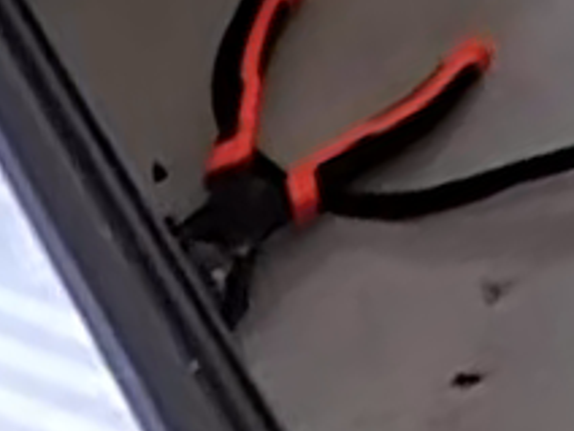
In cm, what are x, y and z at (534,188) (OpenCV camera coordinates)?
(9.7, -1.1, 70.6)

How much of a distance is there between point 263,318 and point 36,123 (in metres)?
0.325

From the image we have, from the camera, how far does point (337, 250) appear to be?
0.696 metres

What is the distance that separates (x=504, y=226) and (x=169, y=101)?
0.495ft

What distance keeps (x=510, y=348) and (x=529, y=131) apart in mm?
93

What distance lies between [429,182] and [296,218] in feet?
0.183

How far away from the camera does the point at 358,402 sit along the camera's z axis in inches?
26.11

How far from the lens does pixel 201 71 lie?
29.84 inches

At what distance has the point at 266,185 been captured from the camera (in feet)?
2.300

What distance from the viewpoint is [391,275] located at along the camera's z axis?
690 millimetres

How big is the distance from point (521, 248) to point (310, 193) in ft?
0.277

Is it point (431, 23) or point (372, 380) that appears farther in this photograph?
point (431, 23)

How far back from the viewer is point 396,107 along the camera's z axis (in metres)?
0.719

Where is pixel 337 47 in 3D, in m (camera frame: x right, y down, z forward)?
(0.021, -0.069, 0.744)

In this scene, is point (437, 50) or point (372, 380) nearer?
point (372, 380)

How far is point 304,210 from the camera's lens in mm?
693

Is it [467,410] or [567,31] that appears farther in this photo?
[567,31]

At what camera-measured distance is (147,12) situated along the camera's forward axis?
2.508 ft

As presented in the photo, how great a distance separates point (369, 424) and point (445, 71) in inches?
6.10

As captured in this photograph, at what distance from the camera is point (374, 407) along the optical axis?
0.662 metres

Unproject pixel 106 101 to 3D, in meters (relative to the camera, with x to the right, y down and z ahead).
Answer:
(-0.073, -0.046, 0.741)
